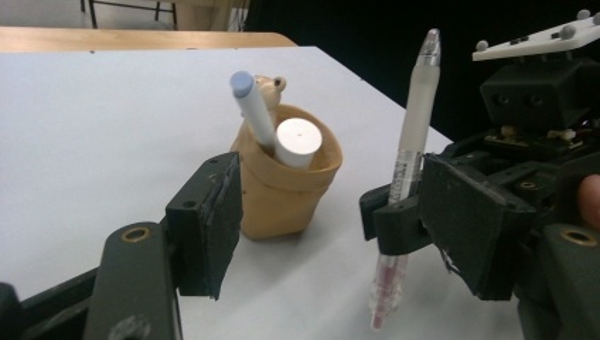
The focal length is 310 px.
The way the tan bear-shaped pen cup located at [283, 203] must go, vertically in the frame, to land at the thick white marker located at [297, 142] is up.
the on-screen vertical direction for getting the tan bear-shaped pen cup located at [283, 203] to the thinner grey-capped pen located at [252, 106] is up
